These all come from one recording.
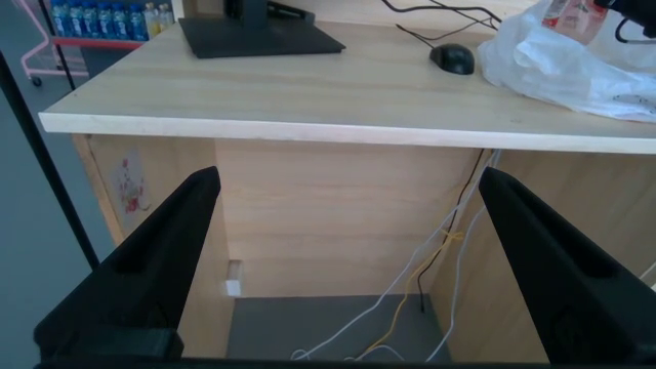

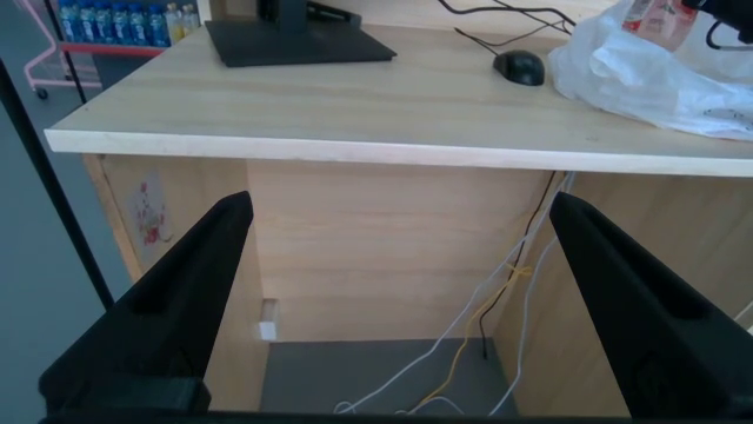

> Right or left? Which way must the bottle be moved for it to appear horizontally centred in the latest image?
Right
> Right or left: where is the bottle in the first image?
Left
